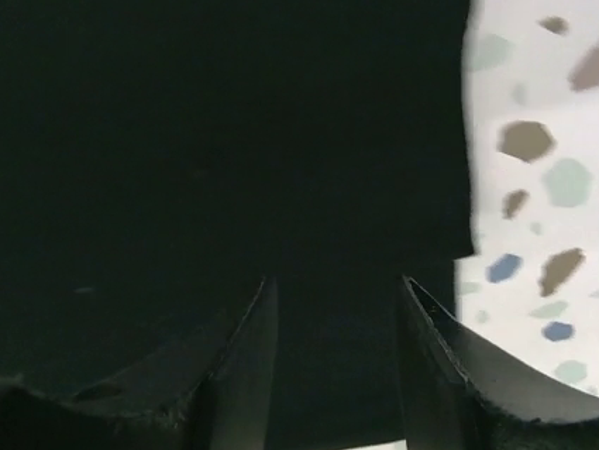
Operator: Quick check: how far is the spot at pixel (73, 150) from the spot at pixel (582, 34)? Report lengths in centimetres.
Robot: 17.2 cm.
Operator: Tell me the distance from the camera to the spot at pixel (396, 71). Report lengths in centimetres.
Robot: 17.9 cm.
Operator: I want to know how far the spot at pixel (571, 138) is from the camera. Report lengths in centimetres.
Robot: 19.7 cm.
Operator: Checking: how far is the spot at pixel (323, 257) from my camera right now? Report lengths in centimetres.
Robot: 21.3 cm.
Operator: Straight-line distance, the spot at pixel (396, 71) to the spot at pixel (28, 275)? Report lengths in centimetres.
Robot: 15.1 cm.
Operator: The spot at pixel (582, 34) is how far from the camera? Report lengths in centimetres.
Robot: 17.7 cm.
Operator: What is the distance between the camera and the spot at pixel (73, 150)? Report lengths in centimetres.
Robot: 18.5 cm.
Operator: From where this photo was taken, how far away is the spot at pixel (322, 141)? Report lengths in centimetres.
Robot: 18.9 cm.
